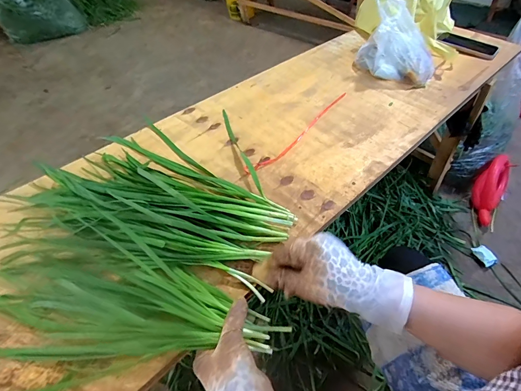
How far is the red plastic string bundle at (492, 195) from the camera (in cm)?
120.2
